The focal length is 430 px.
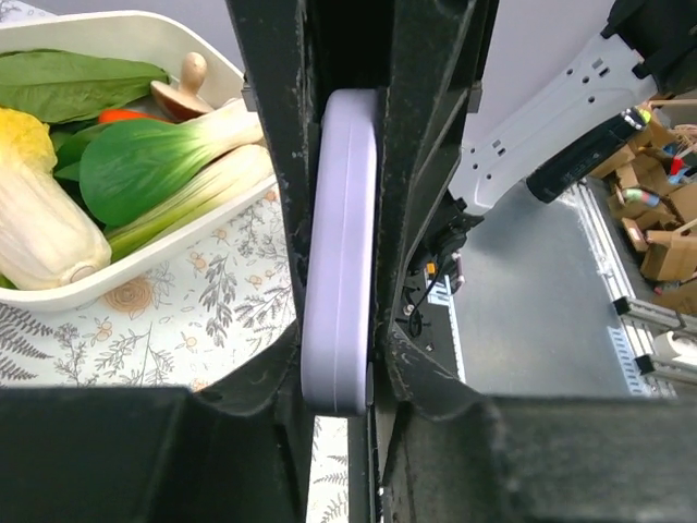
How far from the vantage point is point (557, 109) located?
1.277 ft

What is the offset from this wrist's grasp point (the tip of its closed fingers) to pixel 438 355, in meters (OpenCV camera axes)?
(0.113, 0.094, 0.383)

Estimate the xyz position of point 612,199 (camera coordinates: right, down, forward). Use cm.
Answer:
(181.3, -45.2, 290.6)

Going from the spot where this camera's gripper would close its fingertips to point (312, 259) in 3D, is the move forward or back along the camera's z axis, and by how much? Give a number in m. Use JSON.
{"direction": "back", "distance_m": 0.066}

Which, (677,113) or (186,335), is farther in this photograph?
(677,113)

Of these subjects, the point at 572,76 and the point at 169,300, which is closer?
the point at 572,76

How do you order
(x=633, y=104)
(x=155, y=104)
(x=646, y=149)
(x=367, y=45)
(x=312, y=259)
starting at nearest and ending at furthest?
(x=312, y=259) → (x=367, y=45) → (x=633, y=104) → (x=155, y=104) → (x=646, y=149)

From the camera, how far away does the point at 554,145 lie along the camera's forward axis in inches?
15.95

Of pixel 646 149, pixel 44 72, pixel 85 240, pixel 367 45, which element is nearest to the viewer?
pixel 367 45

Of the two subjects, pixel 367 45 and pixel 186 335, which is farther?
pixel 186 335

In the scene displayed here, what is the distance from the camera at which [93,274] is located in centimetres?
33.6

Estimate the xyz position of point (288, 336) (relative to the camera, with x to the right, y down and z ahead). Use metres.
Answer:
(-0.017, 0.019, 0.117)

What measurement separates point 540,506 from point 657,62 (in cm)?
42.3

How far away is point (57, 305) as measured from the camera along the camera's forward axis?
334 mm

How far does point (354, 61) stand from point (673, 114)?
15.760ft

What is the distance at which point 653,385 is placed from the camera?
0.705 meters

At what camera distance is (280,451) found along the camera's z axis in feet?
0.199

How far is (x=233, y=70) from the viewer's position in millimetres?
519

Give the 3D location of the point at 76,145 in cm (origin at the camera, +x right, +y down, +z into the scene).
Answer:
(-25.4, -11.1, 39.0)

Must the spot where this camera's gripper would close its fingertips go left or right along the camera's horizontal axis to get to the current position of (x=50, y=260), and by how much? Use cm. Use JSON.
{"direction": "left", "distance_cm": 21.7}

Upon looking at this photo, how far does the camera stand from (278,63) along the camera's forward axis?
0.286ft

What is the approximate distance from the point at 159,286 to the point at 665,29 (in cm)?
49.7

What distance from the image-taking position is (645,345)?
75.1 centimetres

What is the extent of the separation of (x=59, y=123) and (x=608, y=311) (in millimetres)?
859

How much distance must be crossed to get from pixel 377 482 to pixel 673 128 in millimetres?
4359

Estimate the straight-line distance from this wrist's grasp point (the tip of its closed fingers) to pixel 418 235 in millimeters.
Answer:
42

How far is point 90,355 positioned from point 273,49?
0.374 m
